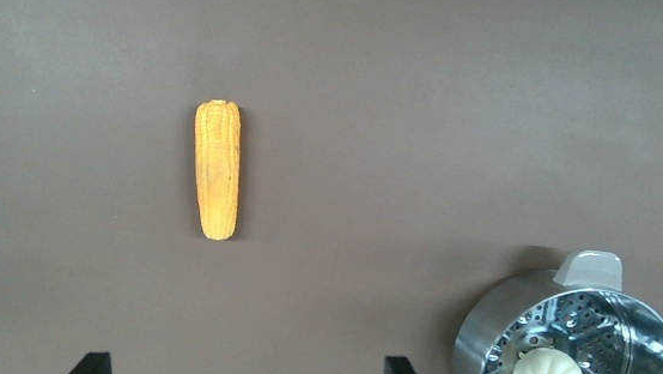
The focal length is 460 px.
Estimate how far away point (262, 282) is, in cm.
57.6
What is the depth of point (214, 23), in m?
0.531
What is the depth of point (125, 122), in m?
0.544
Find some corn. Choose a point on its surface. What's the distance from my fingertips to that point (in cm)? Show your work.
Where the fingertips would meet: pixel (252, 366), depth ~ 16.4 cm
Corn: pixel (217, 118), depth ~ 50.2 cm
Ahead = object depth - fingertip depth = 50.2 - 16.4 = 33.8 cm
Right of the fingertips ~ -6.1 cm
Down from the fingertips ~ -14.5 cm
Distance = sqrt(ahead**2 + right**2 + down**2) = sqrt(33.8**2 + (-6.1)**2 + (-14.5)**2) = 37.3 cm
